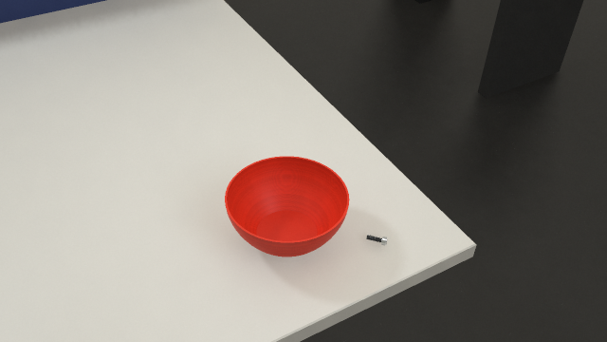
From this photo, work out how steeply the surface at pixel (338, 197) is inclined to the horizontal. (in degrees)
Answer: 69
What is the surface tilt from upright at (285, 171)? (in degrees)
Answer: 20
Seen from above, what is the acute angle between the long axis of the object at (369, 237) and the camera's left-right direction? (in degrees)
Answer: 17
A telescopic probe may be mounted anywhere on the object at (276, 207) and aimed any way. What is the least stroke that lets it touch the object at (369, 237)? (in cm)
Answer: 5.0
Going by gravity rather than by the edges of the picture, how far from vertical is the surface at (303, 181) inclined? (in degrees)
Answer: 28
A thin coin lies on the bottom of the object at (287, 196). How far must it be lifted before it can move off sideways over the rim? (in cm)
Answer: 7.2
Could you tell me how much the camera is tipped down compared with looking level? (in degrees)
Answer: 41
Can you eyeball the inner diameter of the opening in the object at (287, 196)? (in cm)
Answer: 16.8
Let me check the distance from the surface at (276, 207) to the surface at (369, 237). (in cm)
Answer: 14.9
